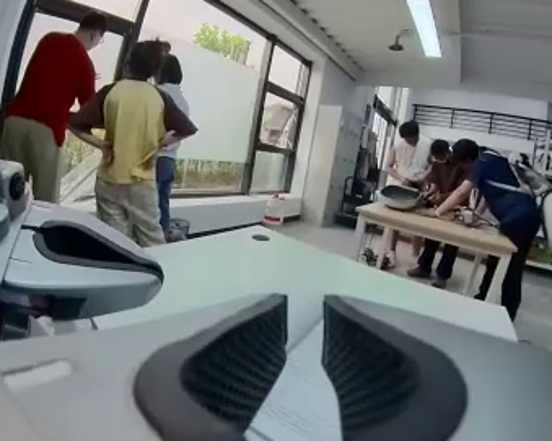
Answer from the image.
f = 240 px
In camera coordinates, the spot at pixel (409, 108) has a depth of 4.64m.
Measured from the camera, the wooden workbench at (435, 236) is 1.27m away.
From the viewpoint of this photo, the spot at pixel (147, 41) is 1.03m away.
